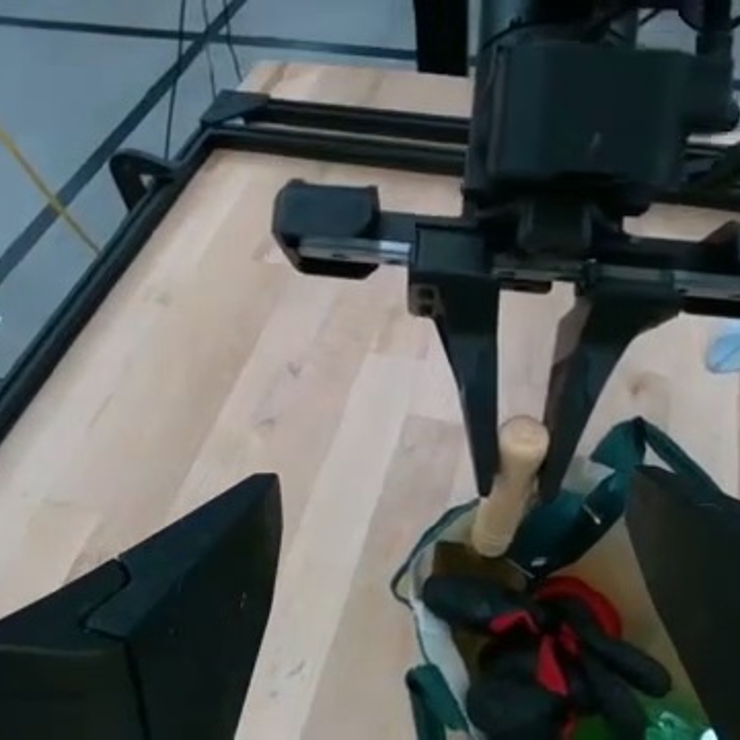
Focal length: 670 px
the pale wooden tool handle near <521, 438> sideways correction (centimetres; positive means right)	+3.4
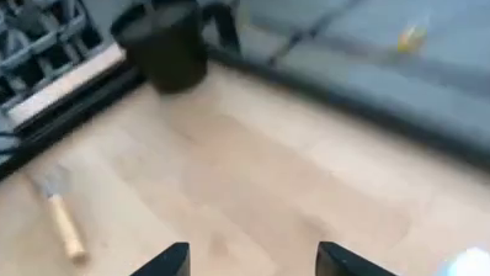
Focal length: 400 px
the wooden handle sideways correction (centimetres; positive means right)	-16.2
